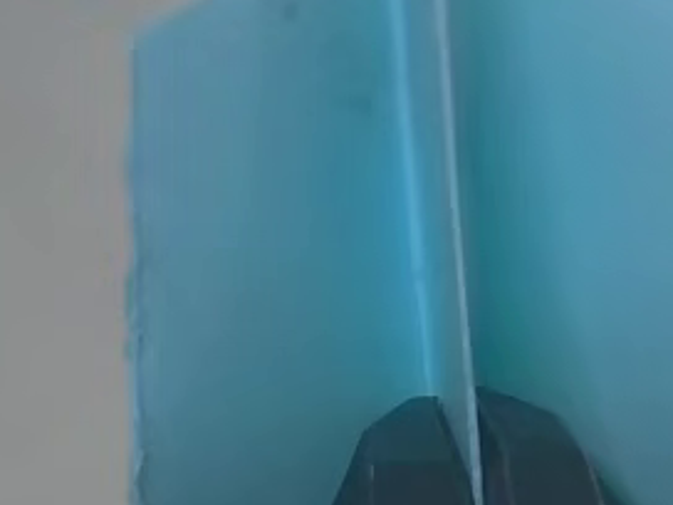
Going straight from the paper airplane seen at (x=570, y=206) to the spot at (x=372, y=300) covers 2.4 centimeters.
The paper airplane seen at (x=570, y=206) has a depth from the camera of 10.6 centimeters.
The spot at (x=372, y=300) is at a depth of 10.5 centimeters.
Checking the spot at (x=392, y=422) against the spot at (x=251, y=115), the farther from the camera turns out to be the spot at (x=251, y=115).
The camera sees the spot at (x=538, y=283) at a depth of 10.0 centimeters.
In this image, the depth of the spot at (x=367, y=293) is roughly 10.6 centimeters.
The camera sees the spot at (x=600, y=315) at a depth of 10.0 centimeters.
